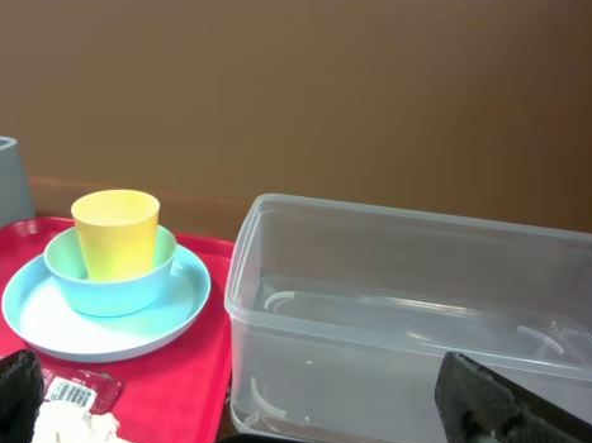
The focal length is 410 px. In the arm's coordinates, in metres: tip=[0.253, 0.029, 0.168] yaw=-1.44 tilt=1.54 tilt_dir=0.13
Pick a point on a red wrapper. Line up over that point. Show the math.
Red wrapper: pixel (89, 387)
Going straight down, the gripper lands: below the image
Gap right in the image ≈ -0.096 m
Gap up in the image ≈ 0.140 m
Image right, in the arm's axes = (cos(yaw), sin(yaw)) = (cos(-1.44), sin(-1.44)) = (0.130, -0.991)
Image up, in the arm's axes = (-sin(yaw), cos(yaw)) = (0.991, 0.130)
Move = gap right × image right + gap up × image up = -0.096 × (0.130, -0.991) + 0.140 × (0.991, 0.130) = (0.126, 0.113) m
Target = tip + move = (0.253, 0.029) + (0.126, 0.113) = (0.379, 0.142) m
Distance to move = √(0.126² + 0.113²) = 0.169 m
Lined up already (within 0.02 m)? 0.169 ≥ 0.02, so no
